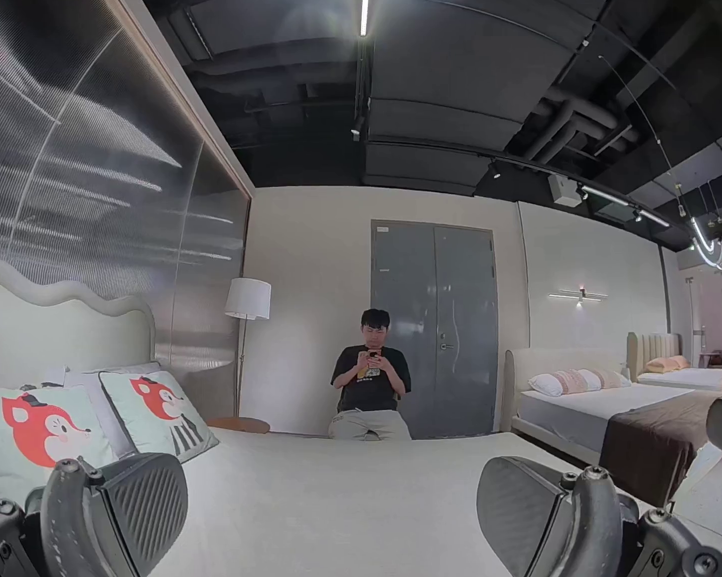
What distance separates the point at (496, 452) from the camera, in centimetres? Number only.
100.4
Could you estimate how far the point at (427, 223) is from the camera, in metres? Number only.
3.174
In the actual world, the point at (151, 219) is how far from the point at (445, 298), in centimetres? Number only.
274.3
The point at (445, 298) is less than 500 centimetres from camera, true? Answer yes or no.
Yes
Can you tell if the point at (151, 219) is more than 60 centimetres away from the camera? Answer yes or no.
Yes
